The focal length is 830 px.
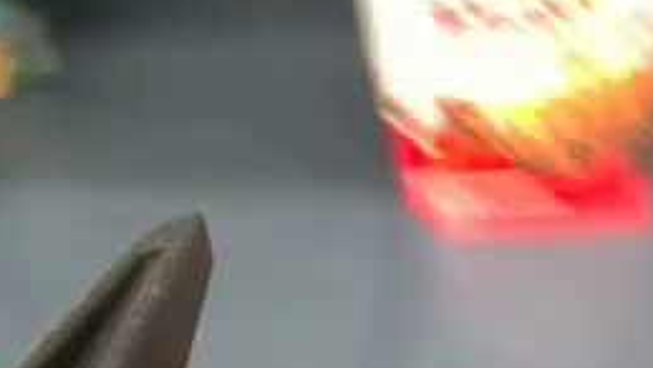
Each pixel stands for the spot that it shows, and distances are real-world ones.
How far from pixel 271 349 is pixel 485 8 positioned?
153 mm

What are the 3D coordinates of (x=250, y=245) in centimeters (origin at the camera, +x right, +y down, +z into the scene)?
(-3.3, 2.9, 37.7)

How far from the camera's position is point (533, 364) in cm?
29.1

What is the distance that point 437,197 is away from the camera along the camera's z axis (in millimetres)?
350

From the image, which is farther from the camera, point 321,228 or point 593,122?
point 321,228

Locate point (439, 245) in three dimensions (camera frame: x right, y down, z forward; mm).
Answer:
(49, 27, 351)

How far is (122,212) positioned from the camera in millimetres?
415

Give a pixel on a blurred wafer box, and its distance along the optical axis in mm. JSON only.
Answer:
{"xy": [513, 31], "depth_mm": 297}

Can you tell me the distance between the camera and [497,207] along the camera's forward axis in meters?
0.35

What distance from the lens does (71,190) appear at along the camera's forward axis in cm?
43.8

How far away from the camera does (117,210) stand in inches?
16.45

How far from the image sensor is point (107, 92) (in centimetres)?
50.5

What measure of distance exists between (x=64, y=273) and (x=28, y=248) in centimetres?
3.1

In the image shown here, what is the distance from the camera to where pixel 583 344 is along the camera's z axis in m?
0.29

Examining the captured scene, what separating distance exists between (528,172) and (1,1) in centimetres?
33.4

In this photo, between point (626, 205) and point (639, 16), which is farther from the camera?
point (626, 205)

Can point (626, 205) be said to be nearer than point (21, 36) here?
Yes

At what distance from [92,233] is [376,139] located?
0.466 ft
